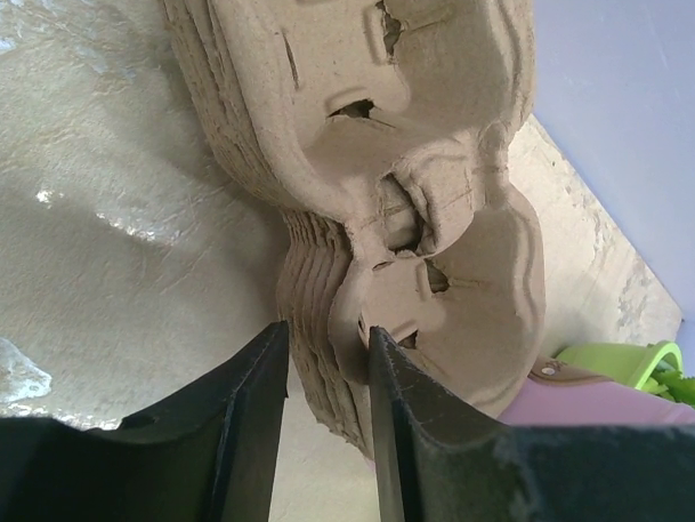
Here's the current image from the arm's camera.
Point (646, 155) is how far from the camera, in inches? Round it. 13
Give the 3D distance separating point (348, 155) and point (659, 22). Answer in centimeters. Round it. 19
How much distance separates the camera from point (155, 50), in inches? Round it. 6
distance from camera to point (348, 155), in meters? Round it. 0.15
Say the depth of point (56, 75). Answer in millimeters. 147
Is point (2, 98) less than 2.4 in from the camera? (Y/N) N
